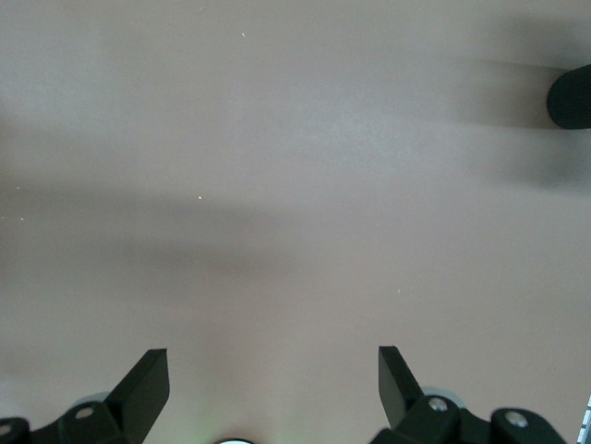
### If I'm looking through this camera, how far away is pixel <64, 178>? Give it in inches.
I'd say 24.1 in.

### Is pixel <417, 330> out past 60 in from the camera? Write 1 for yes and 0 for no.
0

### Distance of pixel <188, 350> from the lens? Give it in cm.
It's roughly 66.9 cm from the lens.

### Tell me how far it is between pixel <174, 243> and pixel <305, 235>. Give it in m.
Around 0.231 m, point to point.

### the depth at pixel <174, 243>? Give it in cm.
The depth is 63.2 cm.

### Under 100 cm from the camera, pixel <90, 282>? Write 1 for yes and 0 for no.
1

